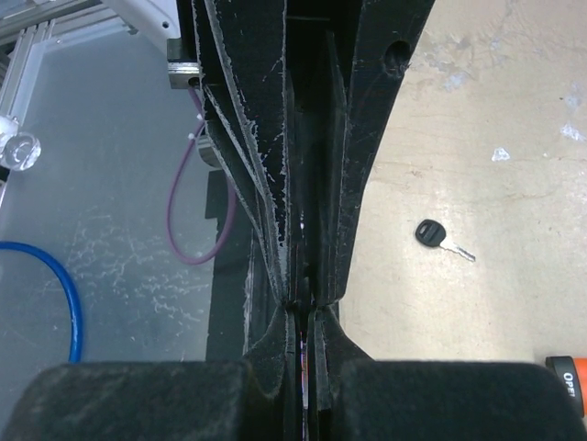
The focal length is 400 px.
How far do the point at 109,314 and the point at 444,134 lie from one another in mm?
451

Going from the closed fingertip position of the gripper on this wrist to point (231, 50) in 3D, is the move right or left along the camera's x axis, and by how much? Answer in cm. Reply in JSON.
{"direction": "left", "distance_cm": 2.0}

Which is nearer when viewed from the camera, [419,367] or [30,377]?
[419,367]

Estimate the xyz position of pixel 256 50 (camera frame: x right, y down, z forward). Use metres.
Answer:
(-0.009, -0.041, 0.096)

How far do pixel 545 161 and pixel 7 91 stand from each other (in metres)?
0.884

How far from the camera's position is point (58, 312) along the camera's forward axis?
1.733ft

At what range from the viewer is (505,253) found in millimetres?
371

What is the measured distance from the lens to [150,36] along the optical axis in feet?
1.248

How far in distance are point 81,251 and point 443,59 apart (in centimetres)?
53.1

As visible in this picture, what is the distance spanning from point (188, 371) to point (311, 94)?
102mm

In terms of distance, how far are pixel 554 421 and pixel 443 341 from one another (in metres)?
0.368

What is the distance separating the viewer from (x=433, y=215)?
0.408 metres

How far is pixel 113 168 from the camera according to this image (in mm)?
590

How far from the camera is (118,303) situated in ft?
1.640

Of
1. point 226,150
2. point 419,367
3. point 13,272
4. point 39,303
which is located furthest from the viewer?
point 13,272

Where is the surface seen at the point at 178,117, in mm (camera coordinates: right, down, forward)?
(-164, -147, 579)

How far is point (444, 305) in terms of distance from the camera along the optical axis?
0.374 m

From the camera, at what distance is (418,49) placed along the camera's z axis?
487 millimetres

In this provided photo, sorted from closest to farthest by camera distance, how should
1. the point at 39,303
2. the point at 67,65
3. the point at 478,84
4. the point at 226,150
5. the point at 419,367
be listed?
the point at 419,367, the point at 226,150, the point at 478,84, the point at 39,303, the point at 67,65

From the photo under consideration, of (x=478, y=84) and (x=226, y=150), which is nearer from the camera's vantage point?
(x=226, y=150)

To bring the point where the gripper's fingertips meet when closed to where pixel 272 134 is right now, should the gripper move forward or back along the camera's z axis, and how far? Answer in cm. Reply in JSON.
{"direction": "back", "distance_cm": 4.1}

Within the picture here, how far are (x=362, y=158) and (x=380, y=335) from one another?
0.307 meters

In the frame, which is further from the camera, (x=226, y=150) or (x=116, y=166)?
(x=116, y=166)

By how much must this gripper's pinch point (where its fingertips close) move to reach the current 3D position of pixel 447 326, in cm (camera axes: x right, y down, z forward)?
(14.0, 7.2, 21.9)

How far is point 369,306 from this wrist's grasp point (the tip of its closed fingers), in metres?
0.268

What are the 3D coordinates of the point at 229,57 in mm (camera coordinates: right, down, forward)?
(-15, -39, 97)

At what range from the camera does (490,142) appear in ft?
1.357
